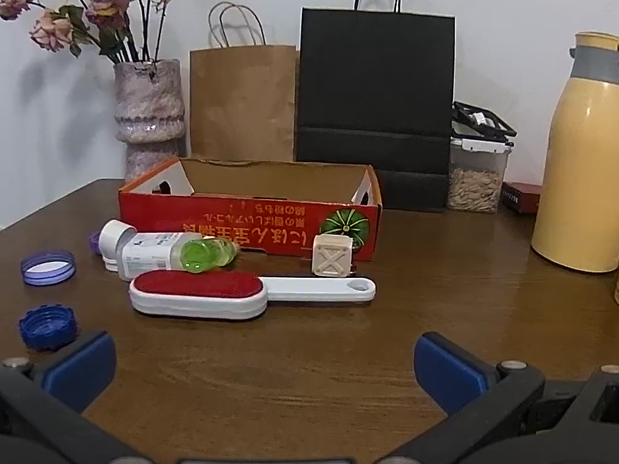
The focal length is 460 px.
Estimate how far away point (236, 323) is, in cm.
42.3
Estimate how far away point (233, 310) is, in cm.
41.5
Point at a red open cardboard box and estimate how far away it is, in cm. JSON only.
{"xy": [250, 214], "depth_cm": 55.6}
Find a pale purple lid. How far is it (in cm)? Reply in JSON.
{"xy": [48, 267], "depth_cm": 51.2}
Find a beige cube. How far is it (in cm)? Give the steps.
Pixel: (332, 257)
Endpoints: (311, 253), (352, 257)
Apparent size = √((352 − 311)² + (257 − 253)²) = 41 px
Actual size ≈ 4.5 cm
Depth = focal length × actual size ÷ apparent size = 460 × 4.5 ÷ 41 = 50.5 cm
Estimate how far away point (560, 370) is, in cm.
33.0
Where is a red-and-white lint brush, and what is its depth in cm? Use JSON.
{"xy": [241, 294], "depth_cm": 41.8}
